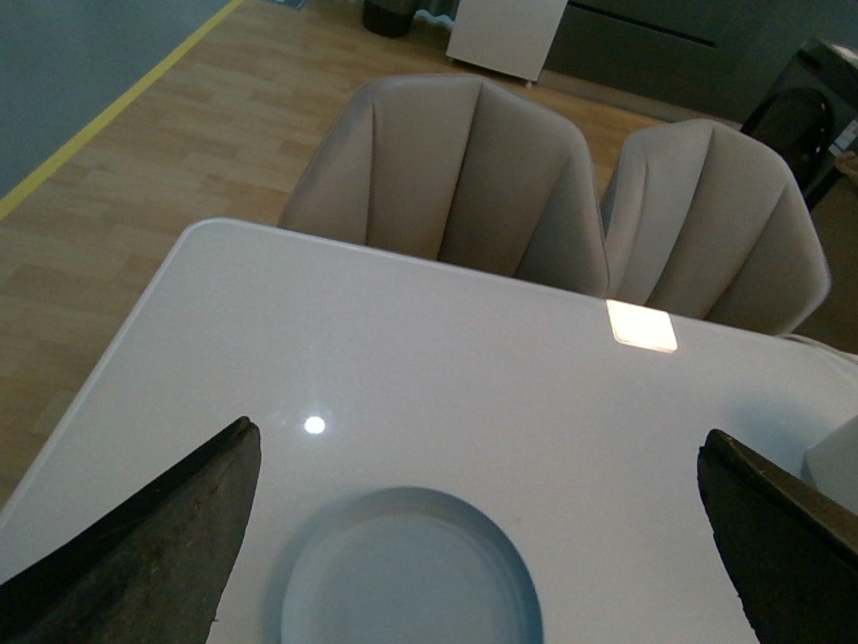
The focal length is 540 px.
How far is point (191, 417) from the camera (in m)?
0.504
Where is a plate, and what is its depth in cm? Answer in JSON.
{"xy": [409, 570], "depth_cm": 43.3}
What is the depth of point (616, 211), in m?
0.808
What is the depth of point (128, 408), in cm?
49.6
